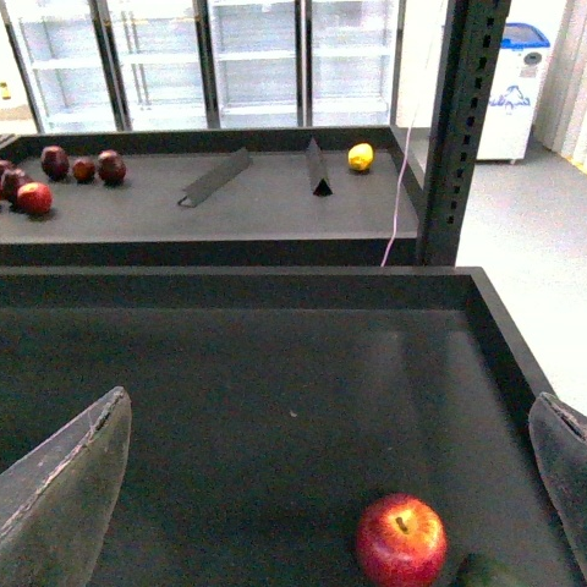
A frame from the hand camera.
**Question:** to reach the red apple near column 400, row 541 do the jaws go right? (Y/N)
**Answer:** Y

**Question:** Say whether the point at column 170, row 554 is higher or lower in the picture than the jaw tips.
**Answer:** Lower.

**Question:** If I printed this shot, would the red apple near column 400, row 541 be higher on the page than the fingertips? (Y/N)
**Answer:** N.

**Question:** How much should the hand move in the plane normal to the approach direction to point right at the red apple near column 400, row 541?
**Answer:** 86 mm right, 318 mm down.

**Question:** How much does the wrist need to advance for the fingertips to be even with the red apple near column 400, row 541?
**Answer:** 180 mm.

